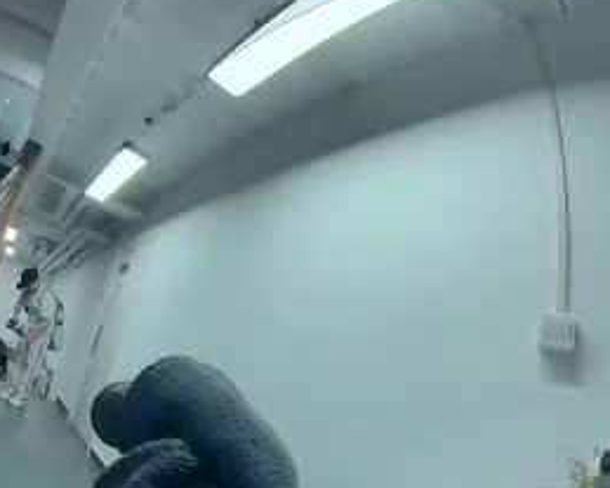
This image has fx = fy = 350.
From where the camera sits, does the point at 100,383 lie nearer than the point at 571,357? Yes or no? No.
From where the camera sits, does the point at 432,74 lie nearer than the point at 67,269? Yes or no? Yes.
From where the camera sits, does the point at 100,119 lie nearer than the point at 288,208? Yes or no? No.
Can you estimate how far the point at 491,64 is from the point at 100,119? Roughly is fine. 2.5 m.
